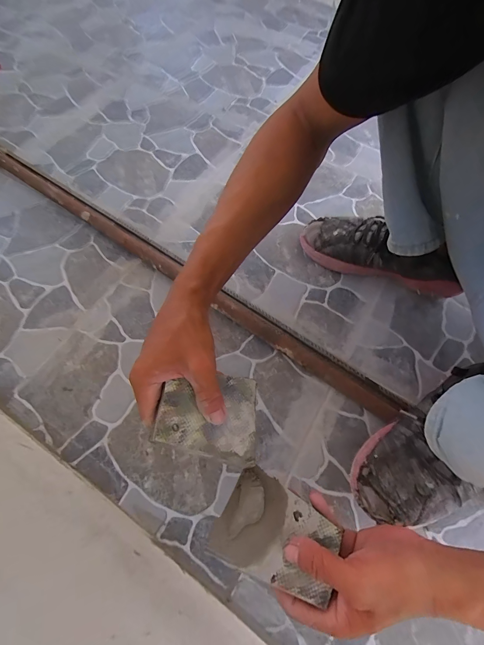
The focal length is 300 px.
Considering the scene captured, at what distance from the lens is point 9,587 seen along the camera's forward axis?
0.652 feet

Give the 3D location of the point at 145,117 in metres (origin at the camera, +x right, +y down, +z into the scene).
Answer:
(-0.233, -0.495, 0.715)

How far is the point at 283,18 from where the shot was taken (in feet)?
2.972

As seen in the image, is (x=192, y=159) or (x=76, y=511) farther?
(x=192, y=159)

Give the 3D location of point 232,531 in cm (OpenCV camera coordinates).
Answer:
(-0.9, 19.5, 27.6)

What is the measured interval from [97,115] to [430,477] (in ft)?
3.122

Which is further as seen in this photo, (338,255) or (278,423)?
(338,255)

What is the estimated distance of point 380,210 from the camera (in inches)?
23.12

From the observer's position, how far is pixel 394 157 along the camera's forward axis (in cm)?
32.6

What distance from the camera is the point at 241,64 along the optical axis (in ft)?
2.634

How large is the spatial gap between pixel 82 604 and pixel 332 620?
0.195 m

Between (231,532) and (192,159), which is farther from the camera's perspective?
(192,159)

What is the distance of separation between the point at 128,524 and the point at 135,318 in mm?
291

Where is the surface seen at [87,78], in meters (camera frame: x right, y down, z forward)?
(-0.410, -0.648, 0.785)

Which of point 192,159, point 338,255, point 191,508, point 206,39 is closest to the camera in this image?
point 191,508

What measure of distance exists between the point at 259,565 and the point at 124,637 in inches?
4.41

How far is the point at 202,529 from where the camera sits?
1.235ft

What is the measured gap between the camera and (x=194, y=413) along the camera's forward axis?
0.278m

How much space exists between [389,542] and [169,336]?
0.260 m

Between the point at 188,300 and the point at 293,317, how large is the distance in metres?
0.260

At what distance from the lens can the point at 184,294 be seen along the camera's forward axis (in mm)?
277

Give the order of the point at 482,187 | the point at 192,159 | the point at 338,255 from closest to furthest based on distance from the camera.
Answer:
1. the point at 482,187
2. the point at 338,255
3. the point at 192,159

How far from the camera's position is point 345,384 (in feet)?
1.423
